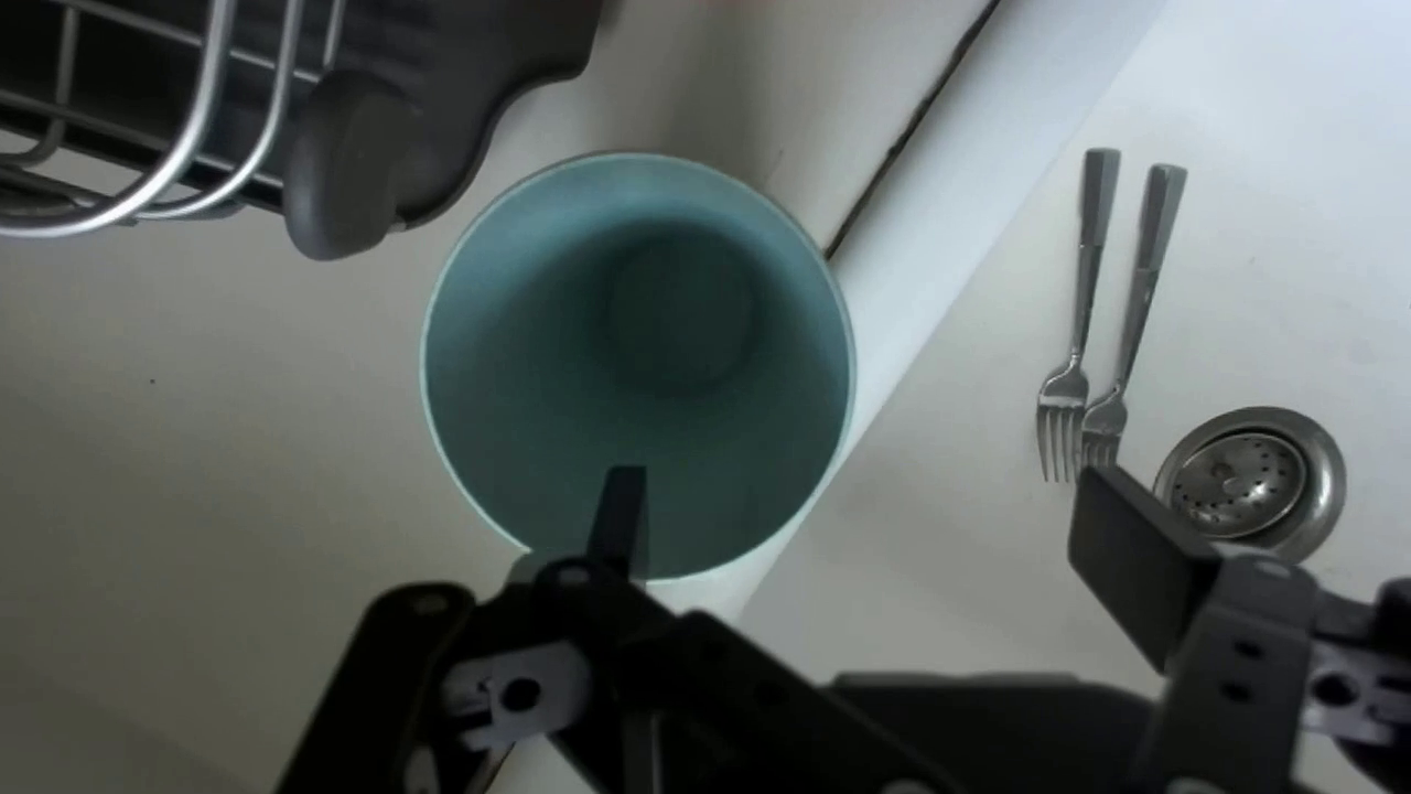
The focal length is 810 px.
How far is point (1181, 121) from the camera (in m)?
0.430
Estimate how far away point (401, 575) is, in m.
0.318
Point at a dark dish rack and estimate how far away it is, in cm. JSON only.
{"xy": [352, 167], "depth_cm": 16.2}
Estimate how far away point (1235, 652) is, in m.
0.091
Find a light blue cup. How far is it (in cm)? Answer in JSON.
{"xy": [661, 364], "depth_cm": 28.9}
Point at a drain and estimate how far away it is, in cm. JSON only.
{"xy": [1241, 481], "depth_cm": 50.1}
